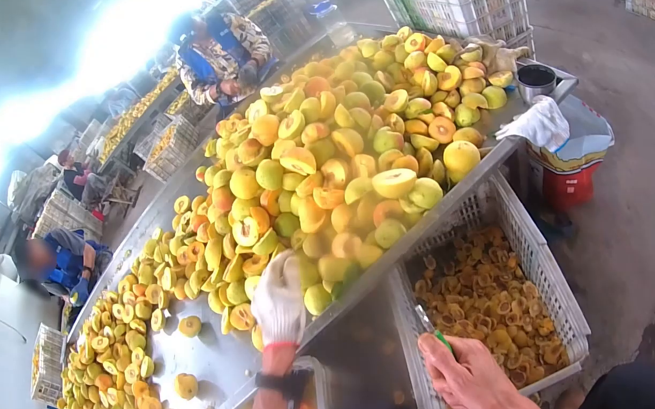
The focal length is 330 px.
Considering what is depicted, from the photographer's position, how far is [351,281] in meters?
0.56

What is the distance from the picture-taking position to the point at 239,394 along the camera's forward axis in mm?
552

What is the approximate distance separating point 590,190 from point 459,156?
595 mm

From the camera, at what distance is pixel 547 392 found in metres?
0.58

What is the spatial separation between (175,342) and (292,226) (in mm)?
526

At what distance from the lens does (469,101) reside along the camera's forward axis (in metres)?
0.68

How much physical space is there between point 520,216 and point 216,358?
800 millimetres

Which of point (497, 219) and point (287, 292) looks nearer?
point (287, 292)

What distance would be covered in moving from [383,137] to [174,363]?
2.654 ft

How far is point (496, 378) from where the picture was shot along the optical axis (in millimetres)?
261

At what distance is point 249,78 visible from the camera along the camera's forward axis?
4.715 feet

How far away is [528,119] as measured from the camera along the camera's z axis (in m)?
0.54

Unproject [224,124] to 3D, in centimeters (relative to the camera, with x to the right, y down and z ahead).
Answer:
(-42.6, -33.6, 129.2)

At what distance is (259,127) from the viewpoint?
2.437 ft

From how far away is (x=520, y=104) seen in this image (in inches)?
25.81

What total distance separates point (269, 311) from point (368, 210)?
27.4 centimetres

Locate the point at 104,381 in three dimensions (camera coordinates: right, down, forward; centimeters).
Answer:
(-82.6, 57.6, 84.6)

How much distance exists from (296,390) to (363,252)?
40.1 centimetres

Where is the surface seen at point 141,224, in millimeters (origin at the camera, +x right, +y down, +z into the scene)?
(-888, 63, 1386)

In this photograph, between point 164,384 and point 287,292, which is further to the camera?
point 164,384
